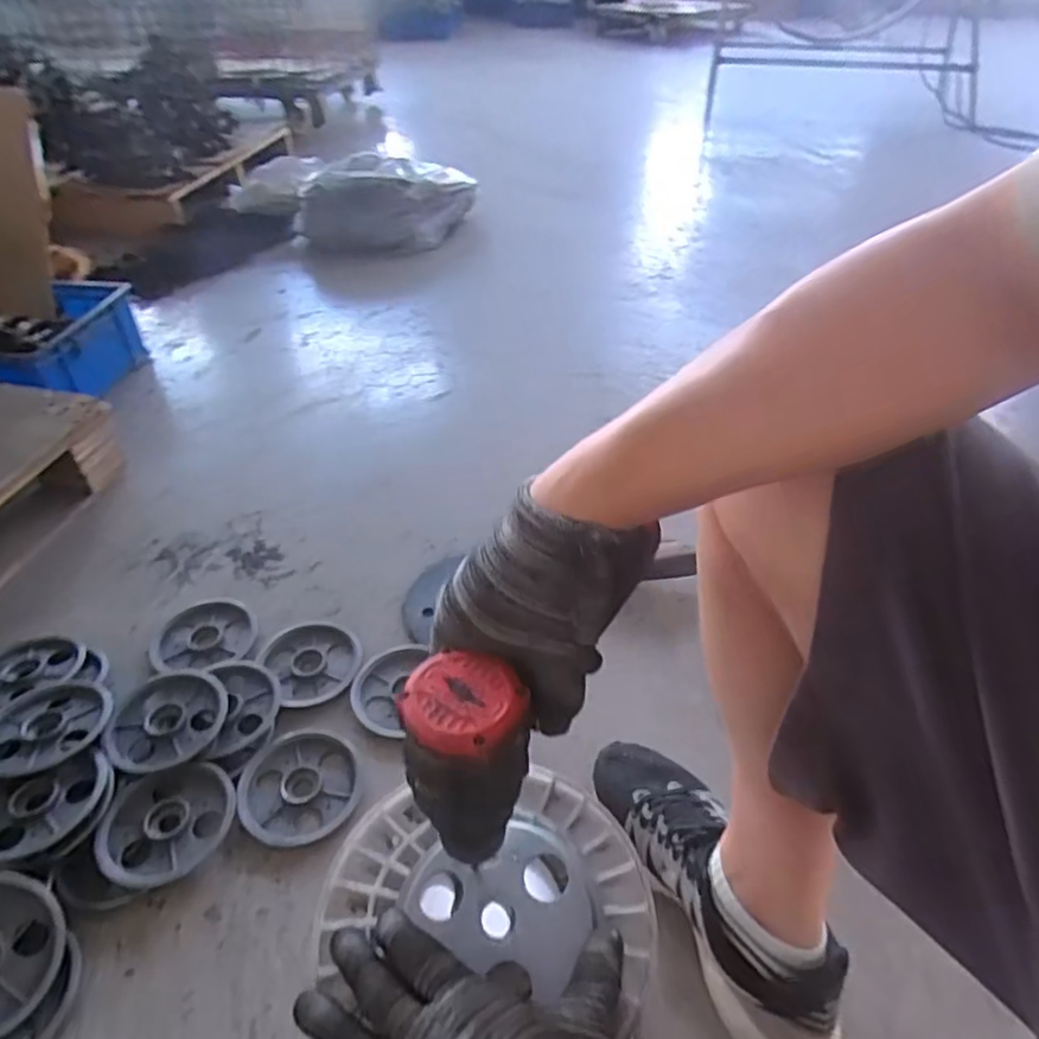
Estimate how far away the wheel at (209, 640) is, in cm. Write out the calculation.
Opposite edges: (148, 652), (257, 624)
True span ~ 14.0 cm
Apparent span = sqrt((257 - 148)**2 + (652 - 624)**2) = 113 px
Focal length ~ 710 px
Depth = focal length * true span / apparent span = 710 * 14.0 / 113 = 88.0 cm
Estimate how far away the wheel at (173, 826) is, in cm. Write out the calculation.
Opposite edges: (98, 826), (231, 826)
True span ~ 13.0 cm
Apparent span = 231 - 98 = 133 px
Depth = focal length * true span / apparent span = 710 * 13.0 / 133 = 69.4 cm
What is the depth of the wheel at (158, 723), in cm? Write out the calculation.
Opposite edges: (110, 762), (224, 686)
True span ~ 14.8 cm
Apparent span = sqrt((224 - 110)**2 + (762 - 686)**2) = 137 px
Depth = focal length * true span / apparent span = 710 * 14.8 / 137 = 76.7 cm
